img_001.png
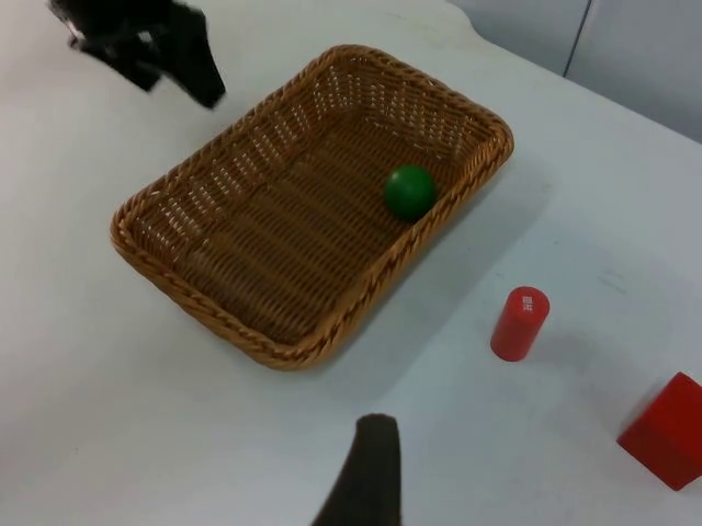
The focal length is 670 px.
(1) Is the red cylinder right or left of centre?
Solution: right
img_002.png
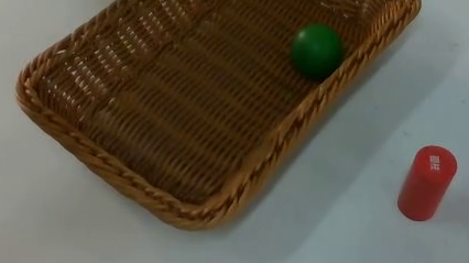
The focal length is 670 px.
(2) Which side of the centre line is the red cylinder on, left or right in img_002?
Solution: right
